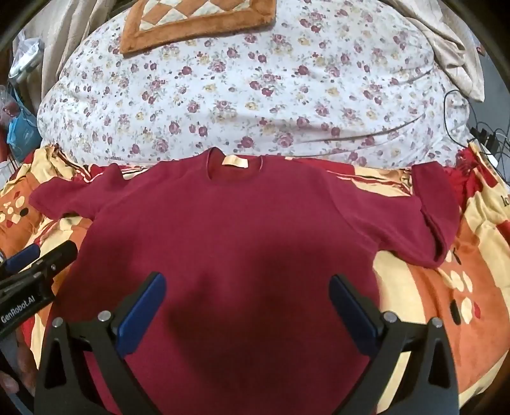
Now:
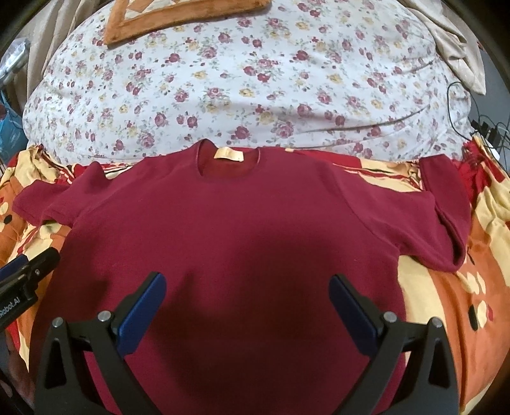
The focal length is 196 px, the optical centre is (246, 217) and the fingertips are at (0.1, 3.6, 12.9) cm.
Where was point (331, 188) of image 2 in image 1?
[322, 192]
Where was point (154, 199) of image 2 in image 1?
[169, 198]
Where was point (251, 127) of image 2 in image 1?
[255, 137]
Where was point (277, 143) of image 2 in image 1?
[278, 152]
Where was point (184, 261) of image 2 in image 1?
[192, 259]
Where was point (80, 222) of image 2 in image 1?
[101, 216]
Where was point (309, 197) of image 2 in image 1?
[302, 200]
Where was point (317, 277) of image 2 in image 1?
[310, 275]
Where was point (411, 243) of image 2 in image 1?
[392, 240]
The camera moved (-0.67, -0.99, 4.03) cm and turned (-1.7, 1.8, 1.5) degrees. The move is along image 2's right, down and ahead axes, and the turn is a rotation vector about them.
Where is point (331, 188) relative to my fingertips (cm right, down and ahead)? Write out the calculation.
Match in image 1: (322, 192)
Lens distortion: too large to triangulate
Depth ≈ 22.3 cm
Right of the camera ≈ 10.4 cm
Down from the camera ≈ -3.6 cm
Offset = (right, down, depth) - fingertips = (10.4, -3.6, 22.3) - (0.1, 3.6, 12.9) = (10.3, -7.2, 9.4) cm
Between the fingers? no
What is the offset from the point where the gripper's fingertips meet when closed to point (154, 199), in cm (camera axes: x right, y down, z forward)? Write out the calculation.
Match in image 1: (169, 198)
Lens distortion: small
Without the rotation = (169, 198) rotated by (1.7, -1.8, -1.5) degrees = (161, 194)
Parallax in x = 161 - 154 = 7 px, too small to triangulate
Depth ≈ 22.2 cm
Right of the camera ≈ -11.4 cm
Down from the camera ≈ -2.2 cm
Offset = (right, down, depth) - fingertips = (-11.4, -2.2, 22.2) - (0.1, 3.6, 12.9) = (-11.5, -5.8, 9.3) cm
Between the fingers? no
